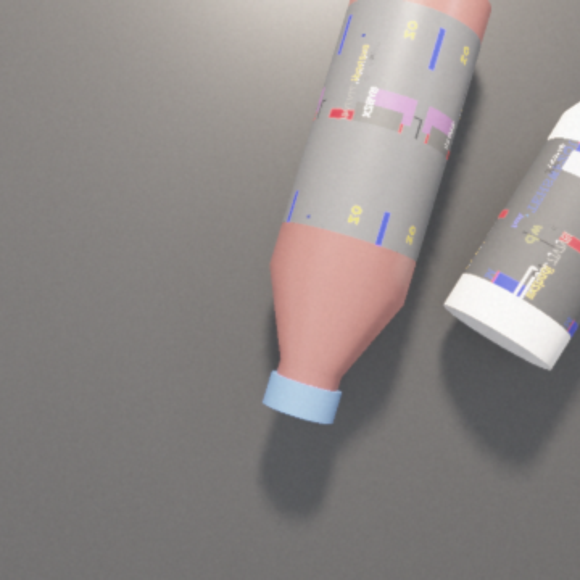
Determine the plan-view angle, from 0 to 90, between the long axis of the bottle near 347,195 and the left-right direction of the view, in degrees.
73

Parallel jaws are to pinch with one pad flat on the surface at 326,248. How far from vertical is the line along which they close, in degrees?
18

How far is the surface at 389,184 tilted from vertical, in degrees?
75

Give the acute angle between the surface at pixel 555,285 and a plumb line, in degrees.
82

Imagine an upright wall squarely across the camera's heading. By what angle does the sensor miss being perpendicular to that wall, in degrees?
1

